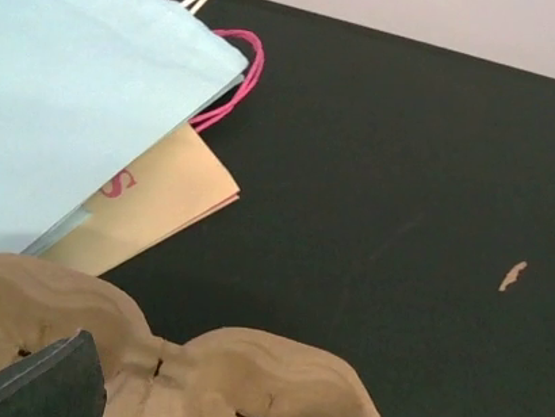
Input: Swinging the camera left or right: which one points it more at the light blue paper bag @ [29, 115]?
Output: left
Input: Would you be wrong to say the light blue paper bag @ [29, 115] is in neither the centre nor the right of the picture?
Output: no
